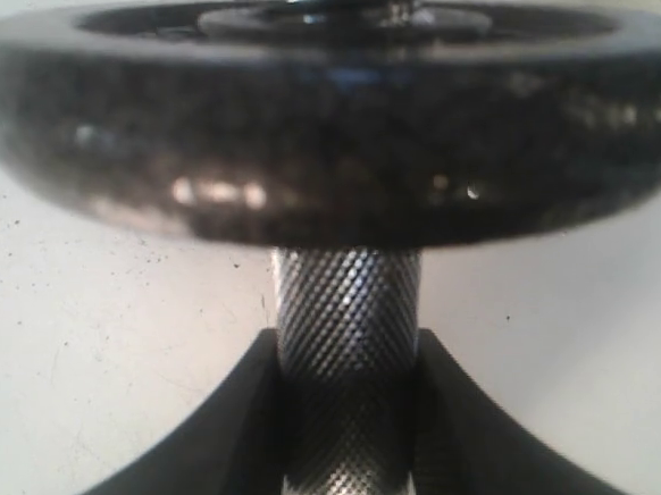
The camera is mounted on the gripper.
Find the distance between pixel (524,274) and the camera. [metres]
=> About 0.177 m
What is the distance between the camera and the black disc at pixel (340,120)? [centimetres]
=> About 5.8 cm
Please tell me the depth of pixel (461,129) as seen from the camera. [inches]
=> About 2.4 in
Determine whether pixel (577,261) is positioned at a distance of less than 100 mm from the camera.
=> No
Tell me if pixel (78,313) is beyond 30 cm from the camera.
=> No
